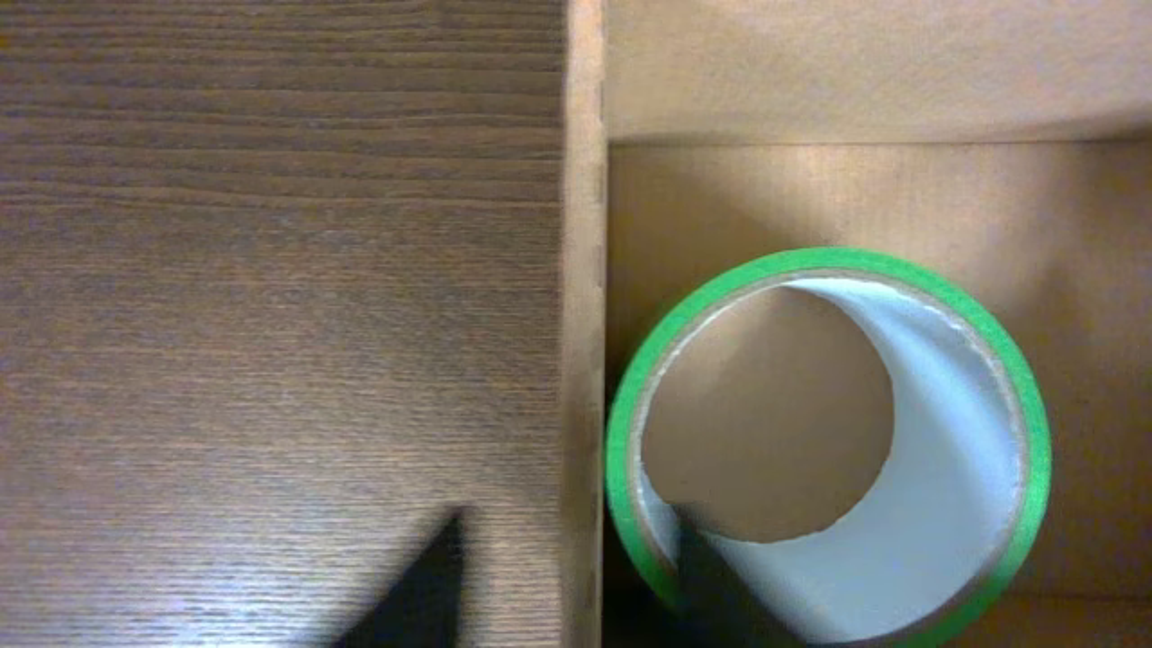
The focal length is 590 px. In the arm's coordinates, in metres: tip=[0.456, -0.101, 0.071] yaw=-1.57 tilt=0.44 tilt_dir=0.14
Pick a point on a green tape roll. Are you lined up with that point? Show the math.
Green tape roll: pixel (942, 341)
Where the gripper would land: (571, 532)
Gap right in the picture ≈ 0.079 m
Gap up in the picture ≈ 0.030 m
Picture right, in the arm's axes = (cos(yaw), sin(yaw)) = (cos(-1.57), sin(-1.57)) = (0.001, -1.000)
Picture up, in the arm's axes = (-sin(yaw), cos(yaw)) = (1.000, 0.001)
Move = gap right · picture right + gap up · picture up = 0.079 · (0.001, -1.000) + 0.030 · (1.000, 0.001) = (0.030, -0.079) m
Target = tip + move = (0.456, -0.101) + (0.030, -0.079) = (0.486, -0.180) m
Length of the move = √(0.030² + (-0.079)²) = 0.085 m
Lined up (within 0.02 m)? 0.085 ≥ 0.02, so no
